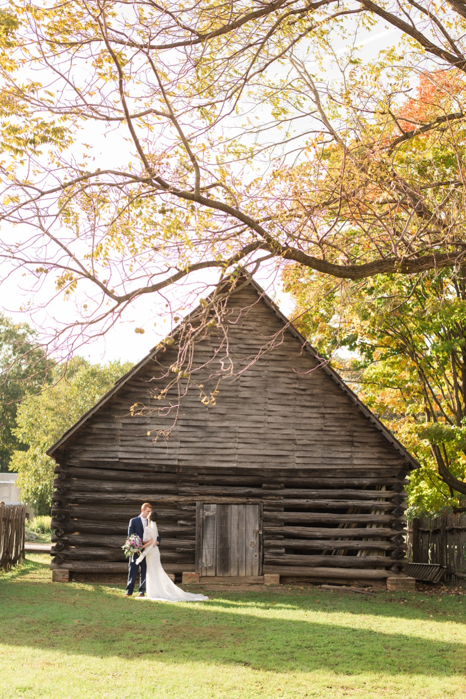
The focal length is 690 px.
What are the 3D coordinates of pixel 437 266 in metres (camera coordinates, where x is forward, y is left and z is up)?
(7.99, -2.38, 0.97)

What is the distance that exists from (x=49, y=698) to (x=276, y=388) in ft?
35.9

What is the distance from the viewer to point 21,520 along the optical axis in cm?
2017

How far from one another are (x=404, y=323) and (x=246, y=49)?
10.8m

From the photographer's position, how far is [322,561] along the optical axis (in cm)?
1658

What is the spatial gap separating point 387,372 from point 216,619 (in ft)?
35.6

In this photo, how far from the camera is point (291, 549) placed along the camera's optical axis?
56.5 ft

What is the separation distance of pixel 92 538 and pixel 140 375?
3997mm

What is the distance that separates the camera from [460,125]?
11.0 m

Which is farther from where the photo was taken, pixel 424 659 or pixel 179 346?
pixel 424 659

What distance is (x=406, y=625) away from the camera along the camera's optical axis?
38.7 feet

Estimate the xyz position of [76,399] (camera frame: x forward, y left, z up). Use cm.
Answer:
(4031, 921, -292)

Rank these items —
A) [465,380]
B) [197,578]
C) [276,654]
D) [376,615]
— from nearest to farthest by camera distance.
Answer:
[276,654] → [376,615] → [197,578] → [465,380]

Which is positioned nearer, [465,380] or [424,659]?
[424,659]

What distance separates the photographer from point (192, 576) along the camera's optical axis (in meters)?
16.0

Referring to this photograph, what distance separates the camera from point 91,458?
1623 centimetres

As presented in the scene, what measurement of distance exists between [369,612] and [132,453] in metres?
6.45

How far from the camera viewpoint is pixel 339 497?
17.1 m

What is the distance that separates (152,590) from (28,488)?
25.6 m

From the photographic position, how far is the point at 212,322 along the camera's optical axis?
700 centimetres

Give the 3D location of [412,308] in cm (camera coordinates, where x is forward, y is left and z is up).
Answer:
(1769, -464, 106)

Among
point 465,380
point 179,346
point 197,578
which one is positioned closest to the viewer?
point 179,346
